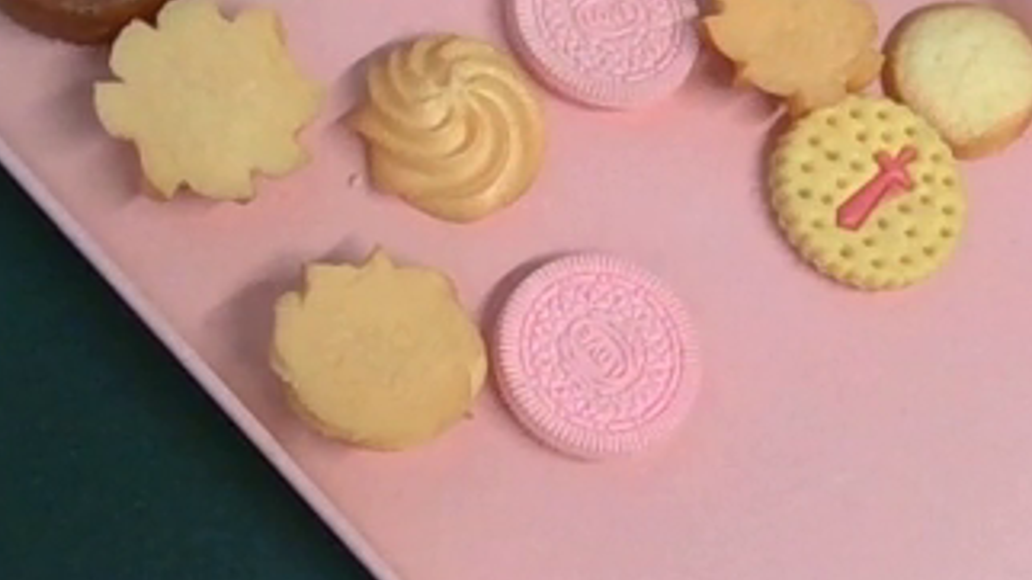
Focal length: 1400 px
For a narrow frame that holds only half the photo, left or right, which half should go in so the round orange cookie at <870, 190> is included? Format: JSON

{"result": "right"}

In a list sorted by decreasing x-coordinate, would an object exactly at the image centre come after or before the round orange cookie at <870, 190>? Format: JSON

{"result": "after"}

